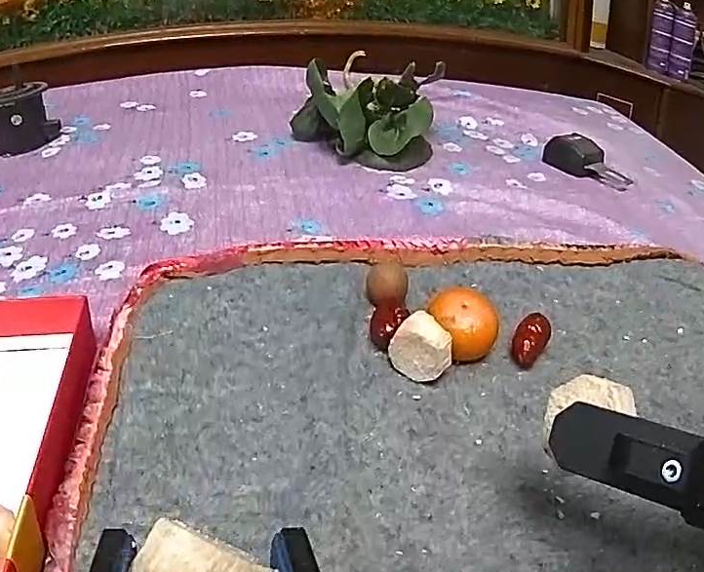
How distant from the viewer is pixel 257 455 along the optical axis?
216 mm

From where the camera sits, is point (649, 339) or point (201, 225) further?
point (201, 225)

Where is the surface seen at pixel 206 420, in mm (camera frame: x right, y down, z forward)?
(-57, 53, 227)

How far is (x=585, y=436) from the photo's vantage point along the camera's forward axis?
15.0 centimetres

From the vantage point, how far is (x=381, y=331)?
0.274 m

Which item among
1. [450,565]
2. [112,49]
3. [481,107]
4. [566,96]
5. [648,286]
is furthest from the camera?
[112,49]

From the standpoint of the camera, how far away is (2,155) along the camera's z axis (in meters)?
0.512

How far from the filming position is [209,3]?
131.1cm

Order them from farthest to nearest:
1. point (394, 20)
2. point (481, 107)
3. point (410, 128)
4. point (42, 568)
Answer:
point (394, 20) → point (481, 107) → point (410, 128) → point (42, 568)

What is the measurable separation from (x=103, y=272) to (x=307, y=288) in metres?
0.121

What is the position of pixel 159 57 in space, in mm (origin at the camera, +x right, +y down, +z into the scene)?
(-405, -534, 1258)

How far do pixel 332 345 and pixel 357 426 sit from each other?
0.158ft

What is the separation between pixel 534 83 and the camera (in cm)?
147.2

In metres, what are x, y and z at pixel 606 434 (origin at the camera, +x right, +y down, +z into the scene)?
(0.069, 0.035, 0.146)

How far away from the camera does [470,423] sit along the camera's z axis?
0.795 feet

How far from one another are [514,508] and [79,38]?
139.1 cm

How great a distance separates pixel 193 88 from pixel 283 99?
0.124 meters

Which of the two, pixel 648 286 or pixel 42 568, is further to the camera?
pixel 648 286

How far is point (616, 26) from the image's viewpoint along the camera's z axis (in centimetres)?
155.6

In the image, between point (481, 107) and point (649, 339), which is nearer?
point (649, 339)

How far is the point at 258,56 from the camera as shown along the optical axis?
1313 millimetres

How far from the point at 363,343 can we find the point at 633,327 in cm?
16.2

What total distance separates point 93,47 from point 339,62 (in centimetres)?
55.9
